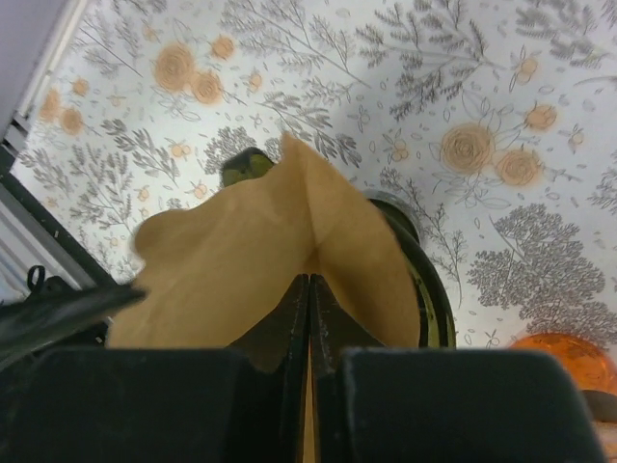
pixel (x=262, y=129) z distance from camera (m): 0.35
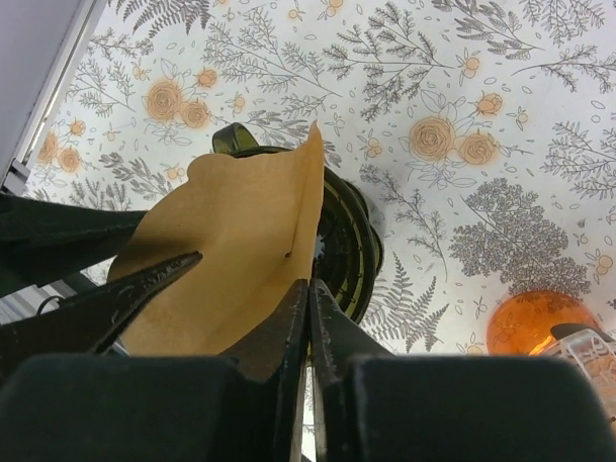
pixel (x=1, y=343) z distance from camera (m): 0.09
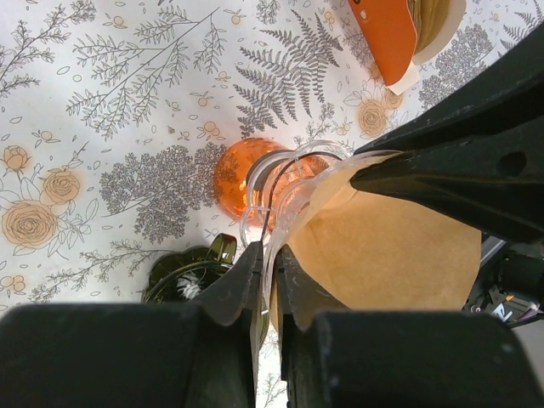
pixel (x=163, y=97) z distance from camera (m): 0.31
